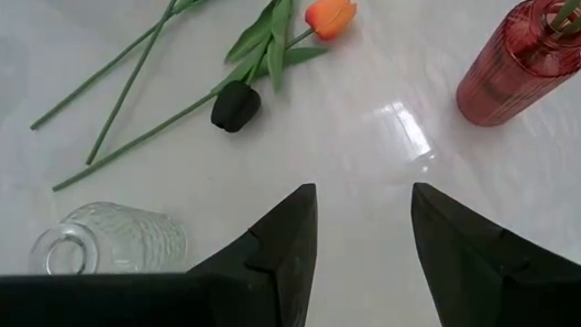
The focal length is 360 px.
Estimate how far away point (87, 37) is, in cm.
36.5
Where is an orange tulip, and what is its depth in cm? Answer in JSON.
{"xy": [330, 14], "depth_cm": 30.9}
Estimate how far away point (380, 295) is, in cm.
27.9
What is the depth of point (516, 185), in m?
0.287
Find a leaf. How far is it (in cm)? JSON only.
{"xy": [284, 7], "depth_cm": 32.8}
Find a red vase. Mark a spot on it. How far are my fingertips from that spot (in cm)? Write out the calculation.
Where the fingertips would meet: at (366, 201), depth ≈ 10.9 cm
Red vase: at (530, 58), depth ≈ 20.4 cm
Forward = object depth - fingertip depth = 20.4 - 10.9 = 9.5 cm
Right of the fingertips ≈ 10.4 cm
Down from the fingertips ≈ -6.5 cm
Straight-line distance = √(forward² + right² + down²) = √(9.5² + 10.4² + (-6.5)²) = 15.5 cm
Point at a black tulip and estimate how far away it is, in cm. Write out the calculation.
Pixel: (237, 105)
Edge pixels: (216, 124), (251, 89)
Span in pixels = √((251 - 216)² + (124 - 89)²) = 49 px
Actual span ≈ 4.1 cm
Distance from the camera = focal length · actual span / span in pixels = 360 · 4.1 / 49 = 30.1 cm
